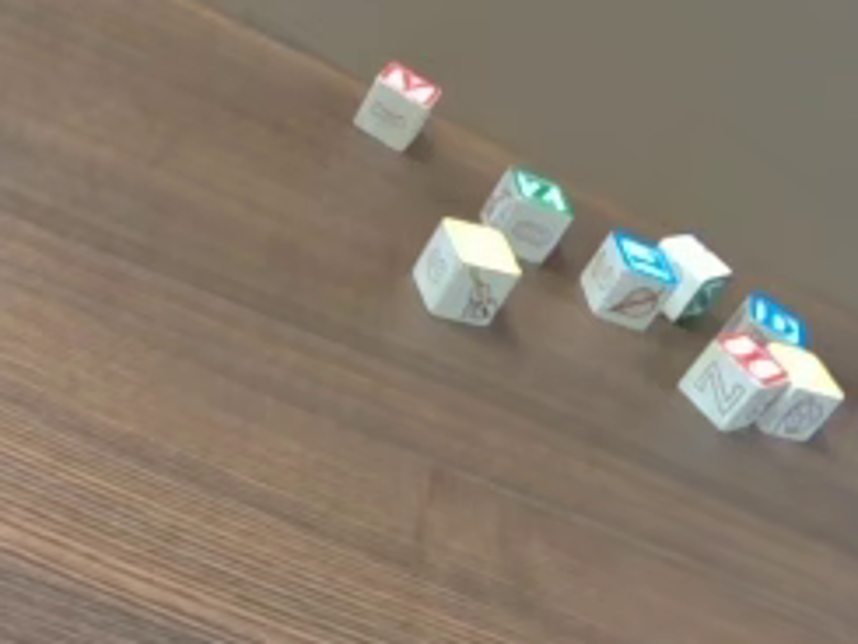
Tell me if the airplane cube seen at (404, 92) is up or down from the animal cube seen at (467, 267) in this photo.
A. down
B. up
B.
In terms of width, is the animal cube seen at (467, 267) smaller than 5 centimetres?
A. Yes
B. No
A.
